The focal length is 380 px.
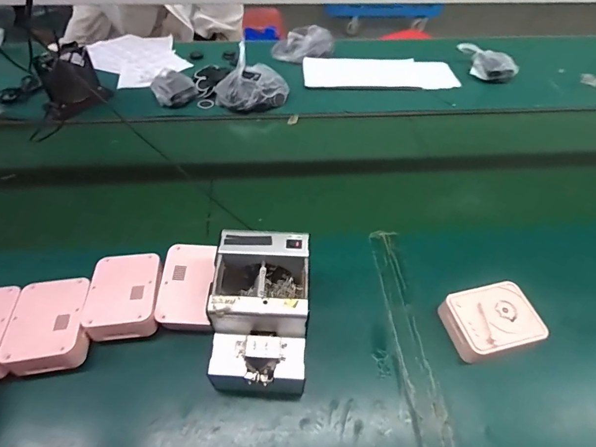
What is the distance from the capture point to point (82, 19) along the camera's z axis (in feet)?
4.34

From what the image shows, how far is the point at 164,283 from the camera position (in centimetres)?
56.6

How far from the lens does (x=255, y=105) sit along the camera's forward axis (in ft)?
3.11

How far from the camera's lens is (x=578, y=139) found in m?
0.91

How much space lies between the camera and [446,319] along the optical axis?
585 mm

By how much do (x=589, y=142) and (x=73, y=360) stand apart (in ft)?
3.73

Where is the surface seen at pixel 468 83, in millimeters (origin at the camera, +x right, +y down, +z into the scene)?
(488, -401, 1088)

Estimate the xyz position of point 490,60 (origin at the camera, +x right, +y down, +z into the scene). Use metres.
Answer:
(0.550, -0.464, 1.084)

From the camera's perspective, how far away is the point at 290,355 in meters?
0.49

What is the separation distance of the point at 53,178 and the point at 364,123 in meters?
0.72

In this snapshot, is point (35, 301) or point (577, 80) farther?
point (577, 80)

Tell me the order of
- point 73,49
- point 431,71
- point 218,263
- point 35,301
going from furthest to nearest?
point 431,71 → point 73,49 → point 35,301 → point 218,263

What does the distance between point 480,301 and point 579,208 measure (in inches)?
14.15

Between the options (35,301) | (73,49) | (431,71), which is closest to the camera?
(35,301)

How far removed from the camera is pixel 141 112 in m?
1.05

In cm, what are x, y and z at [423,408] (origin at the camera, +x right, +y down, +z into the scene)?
(17.5, 25.8, 52.7)

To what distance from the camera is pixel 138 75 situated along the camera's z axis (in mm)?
1026

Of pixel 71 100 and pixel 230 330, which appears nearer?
pixel 230 330

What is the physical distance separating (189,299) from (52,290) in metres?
0.21

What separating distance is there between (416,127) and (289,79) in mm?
379

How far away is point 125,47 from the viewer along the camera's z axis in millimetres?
1175

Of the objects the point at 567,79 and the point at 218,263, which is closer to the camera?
the point at 218,263

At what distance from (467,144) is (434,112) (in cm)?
11.7
